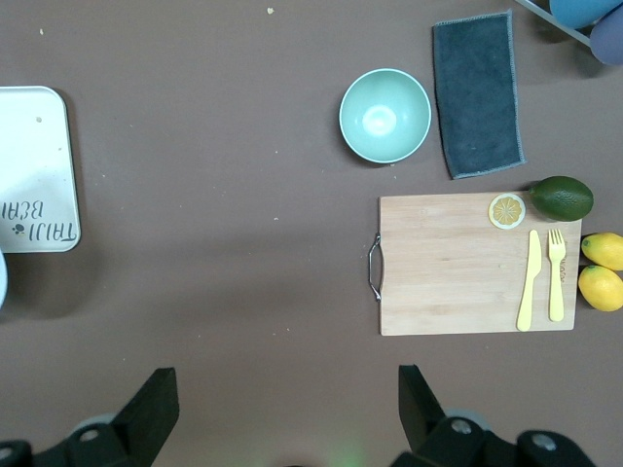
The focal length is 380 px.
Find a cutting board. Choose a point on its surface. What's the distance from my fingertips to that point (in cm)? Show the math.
Where the fingertips would meet: pixel (288, 372), depth: about 16.4 cm
Cutting board: pixel (453, 268), depth: about 62.5 cm
Ahead = object depth - fingertip depth = 62.5 - 16.4 = 46.1 cm
Right of the fingertips: about 24.3 cm
Down from the fingertips: about -0.5 cm
Straight-line distance = sqrt(ahead^2 + right^2 + down^2) = sqrt(46.1^2 + 24.3^2 + (-0.5)^2) = 52.1 cm
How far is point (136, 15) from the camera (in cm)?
57.3
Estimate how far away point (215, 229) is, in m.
0.625
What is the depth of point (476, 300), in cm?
63.2
